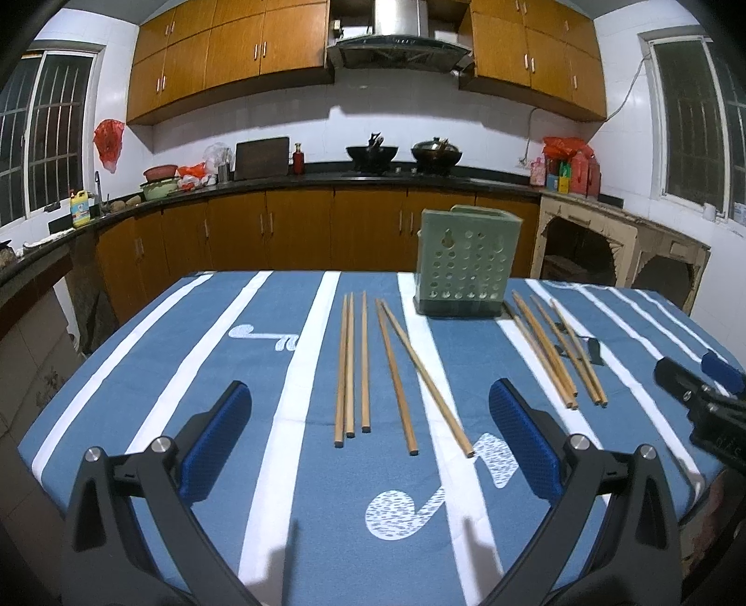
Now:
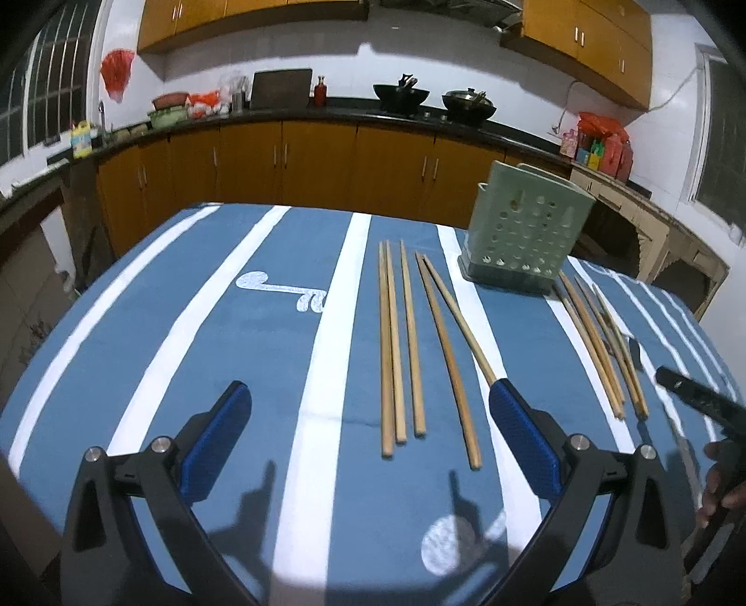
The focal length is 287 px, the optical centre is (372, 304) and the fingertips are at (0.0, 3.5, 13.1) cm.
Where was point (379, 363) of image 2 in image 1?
[336, 383]
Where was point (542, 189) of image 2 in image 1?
[469, 225]
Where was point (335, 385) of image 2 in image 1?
[302, 400]
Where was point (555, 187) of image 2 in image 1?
[481, 220]
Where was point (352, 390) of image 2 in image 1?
[315, 403]
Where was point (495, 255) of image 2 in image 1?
[439, 289]
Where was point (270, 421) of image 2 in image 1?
[252, 425]
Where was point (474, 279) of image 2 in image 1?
[427, 313]
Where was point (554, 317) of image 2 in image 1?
[502, 334]
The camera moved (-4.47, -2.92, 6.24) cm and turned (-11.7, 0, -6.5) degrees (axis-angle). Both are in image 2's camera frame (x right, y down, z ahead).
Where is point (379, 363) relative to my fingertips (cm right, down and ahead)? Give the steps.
Same point in image 1: (336, 383)
Lens distortion: small
Corrected for the turn = (336, 383) rotated by (11.7, 0, 6.5) degrees = (332, 318)
Shift in x = 332 − 379 = -47 px
Pixels from centre = 332 − 372 = -40 px
Depth = (focal length × move right − pixels from centre × move ahead) ÷ shift = (287 × (-4.47) − (-40) × 6.24) ÷ (-47) = (-1282.89 − (-249.6)) ÷ (-47) = -1033.29 ÷ (-47) = 22.0 cm
Right of the camera = (x − centre x) × depth ÷ focal length = (379 − 372) × 22.0 ÷ 287 = 0.5 cm
Down from the camera = (y − centre y) × depth ÷ focal length = (363 − 304) × 22.0 ÷ 287 = 4.5 cm
Offset = (right, down, depth) − fingertips = (0.5, 4.5, 22.0) − (0.0, 3.5, 13.1) = (0.5, 1.0, 8.9) cm
Between the fingers? no
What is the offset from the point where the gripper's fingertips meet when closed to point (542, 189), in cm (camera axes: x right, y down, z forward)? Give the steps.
Same point in image 1: (469, 225)
Lens distortion: too large to triangulate
Depth by eye ≈ 23.9 cm
Right of the camera ≈ 17.5 cm
Down from the camera ≈ -11.7 cm
Offset = (right, down, depth) − fingertips = (17.5, -11.7, 23.9) − (0.0, 3.5, 13.1) = (17.5, -15.2, 10.8) cm
Between the fingers? no
